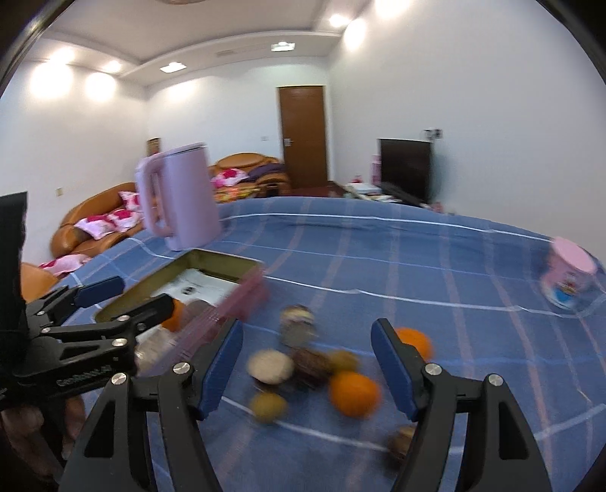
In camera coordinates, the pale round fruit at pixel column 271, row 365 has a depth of 0.17 metres.
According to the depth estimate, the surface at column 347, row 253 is 0.38 metres from the camera.
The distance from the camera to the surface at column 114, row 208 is 2.20 metres.
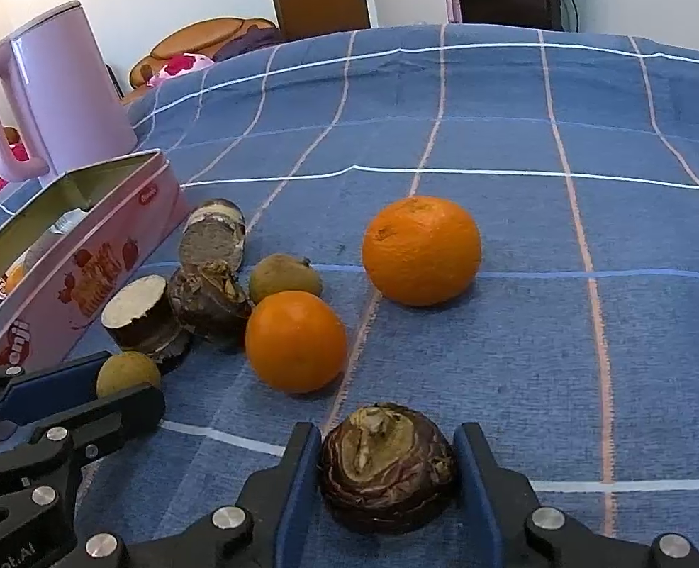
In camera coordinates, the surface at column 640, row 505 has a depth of 0.09 metres.
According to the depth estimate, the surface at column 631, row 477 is 0.10 metres from the camera.
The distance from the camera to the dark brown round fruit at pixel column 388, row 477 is 0.10 metres.
